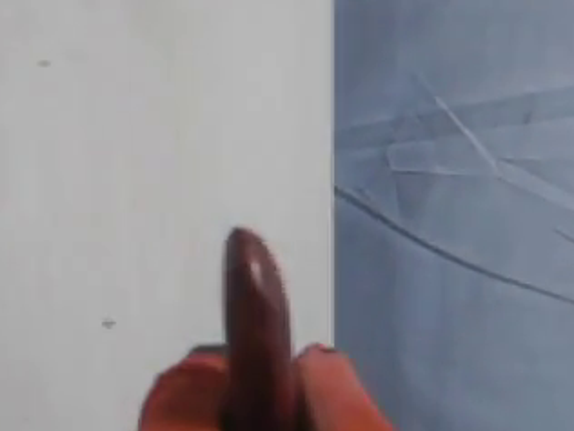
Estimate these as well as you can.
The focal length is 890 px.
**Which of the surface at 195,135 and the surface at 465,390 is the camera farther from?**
surface at 465,390

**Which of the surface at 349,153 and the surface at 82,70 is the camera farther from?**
surface at 349,153

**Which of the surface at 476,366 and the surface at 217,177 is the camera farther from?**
surface at 476,366

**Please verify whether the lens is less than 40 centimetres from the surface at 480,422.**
No

